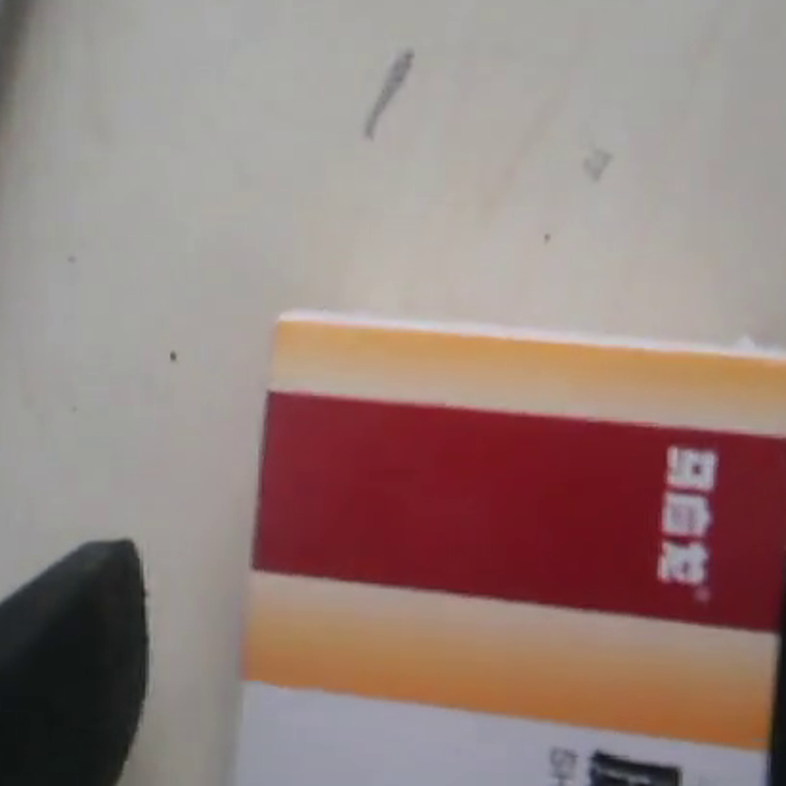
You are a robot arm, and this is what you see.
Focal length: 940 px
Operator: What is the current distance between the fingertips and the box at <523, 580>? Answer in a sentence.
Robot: The gap from the gripper tips to the box at <523, 580> is around 0.027 metres.
